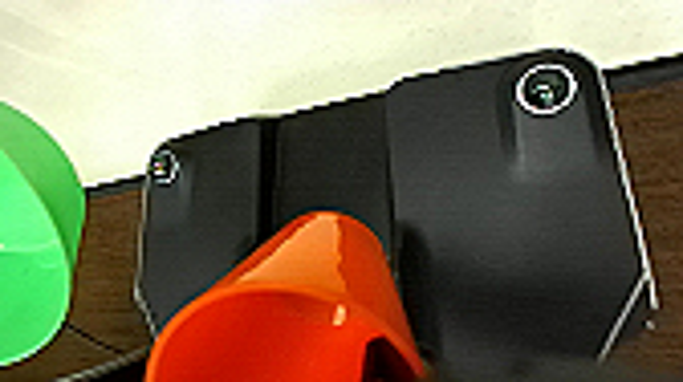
foreground pick, the spot at pixel x=184, y=148 vs the spot at pixel x=376, y=103 = The spot at pixel x=376, y=103
